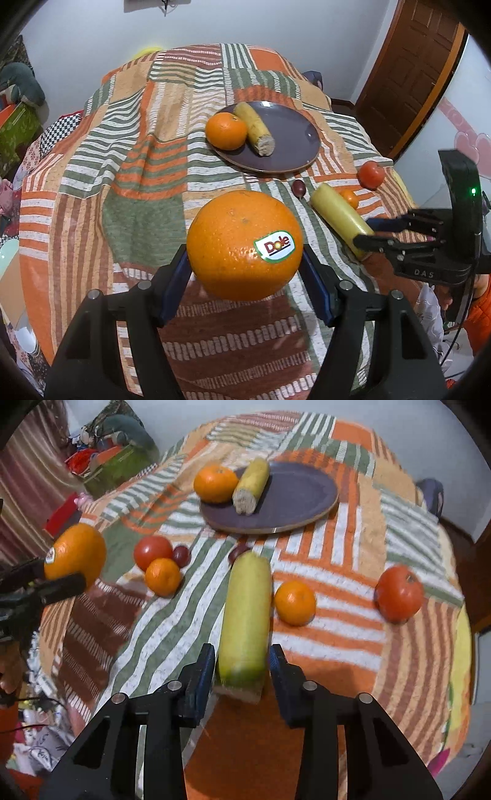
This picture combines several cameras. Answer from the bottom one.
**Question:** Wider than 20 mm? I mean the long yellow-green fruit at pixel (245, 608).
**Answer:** yes

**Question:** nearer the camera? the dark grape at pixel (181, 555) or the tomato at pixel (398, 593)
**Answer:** the tomato

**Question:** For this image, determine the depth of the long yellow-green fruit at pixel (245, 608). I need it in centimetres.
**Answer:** 12.6 cm

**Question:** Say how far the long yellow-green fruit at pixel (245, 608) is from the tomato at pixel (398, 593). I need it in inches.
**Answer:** 4.9 in

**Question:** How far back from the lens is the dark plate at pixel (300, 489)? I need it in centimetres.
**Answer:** 21.9 cm

